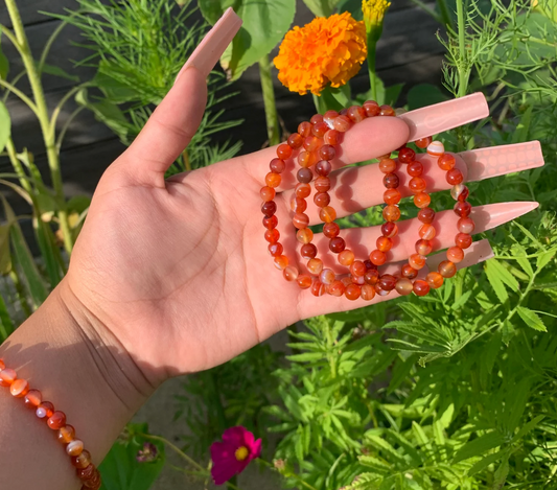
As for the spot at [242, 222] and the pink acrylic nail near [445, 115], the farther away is the spot at [242, 222].
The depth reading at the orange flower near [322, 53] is 42 cm.
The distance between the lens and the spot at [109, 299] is 40 cm.
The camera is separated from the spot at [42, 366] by 38 cm.
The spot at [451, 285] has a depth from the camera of 40 cm.
